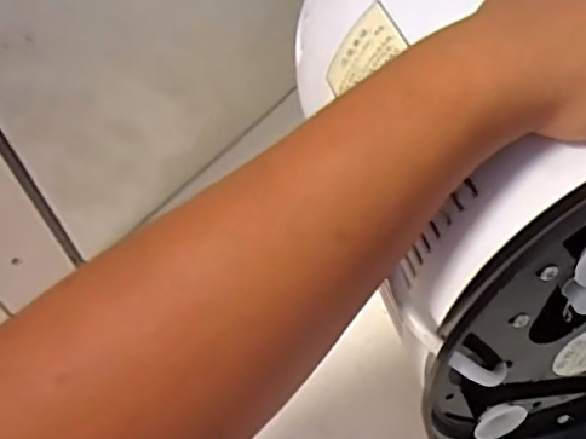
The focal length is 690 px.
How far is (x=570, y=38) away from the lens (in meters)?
0.20

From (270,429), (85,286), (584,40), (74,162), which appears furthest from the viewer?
(74,162)

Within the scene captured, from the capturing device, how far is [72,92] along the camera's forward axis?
0.43 metres

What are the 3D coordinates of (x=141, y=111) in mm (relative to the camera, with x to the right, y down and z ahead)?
(-91, -68, 466)

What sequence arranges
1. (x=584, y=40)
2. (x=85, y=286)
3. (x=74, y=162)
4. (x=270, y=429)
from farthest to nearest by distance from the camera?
(x=74, y=162) > (x=270, y=429) > (x=85, y=286) > (x=584, y=40)

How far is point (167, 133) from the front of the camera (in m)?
0.49

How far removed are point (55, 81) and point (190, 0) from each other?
9.8 cm

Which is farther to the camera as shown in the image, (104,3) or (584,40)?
(104,3)

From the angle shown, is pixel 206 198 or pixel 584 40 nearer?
pixel 584 40

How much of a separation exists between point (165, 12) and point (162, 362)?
0.945 feet

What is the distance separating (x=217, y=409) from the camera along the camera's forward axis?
0.762ft

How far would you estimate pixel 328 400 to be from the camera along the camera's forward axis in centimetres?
41.5

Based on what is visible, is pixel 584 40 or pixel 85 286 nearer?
pixel 584 40

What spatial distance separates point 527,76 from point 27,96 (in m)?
0.29

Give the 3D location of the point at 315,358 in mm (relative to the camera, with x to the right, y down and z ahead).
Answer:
(9, 51, 255)

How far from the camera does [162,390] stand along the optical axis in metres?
0.22

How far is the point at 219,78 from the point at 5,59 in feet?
0.47

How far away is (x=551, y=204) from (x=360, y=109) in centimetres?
7.2

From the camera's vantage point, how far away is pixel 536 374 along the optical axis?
303 millimetres

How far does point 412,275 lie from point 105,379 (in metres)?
0.12

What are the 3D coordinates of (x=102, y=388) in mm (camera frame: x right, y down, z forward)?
(-53, 49, 217)

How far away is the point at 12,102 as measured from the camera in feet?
1.33

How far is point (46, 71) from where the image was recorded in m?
0.41
